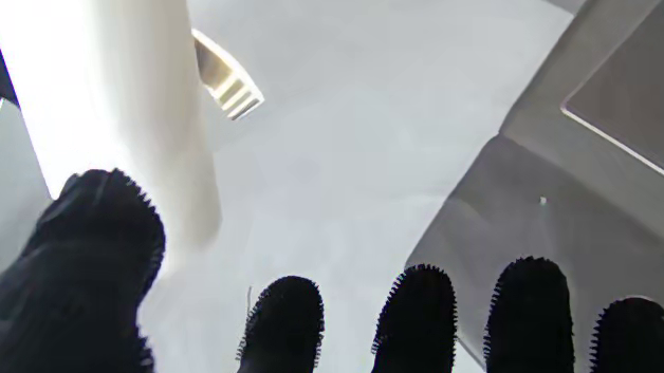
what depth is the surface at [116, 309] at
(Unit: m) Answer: Around 0.070 metres.
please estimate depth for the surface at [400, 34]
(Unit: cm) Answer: About 66.9 centimetres.
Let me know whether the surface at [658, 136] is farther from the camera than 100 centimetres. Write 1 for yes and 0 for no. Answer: 0
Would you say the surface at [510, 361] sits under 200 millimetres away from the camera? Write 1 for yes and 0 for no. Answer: 1
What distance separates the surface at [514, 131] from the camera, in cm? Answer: Depth: 53.7 centimetres.
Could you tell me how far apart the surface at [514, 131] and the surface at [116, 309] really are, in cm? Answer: About 51.1 centimetres.
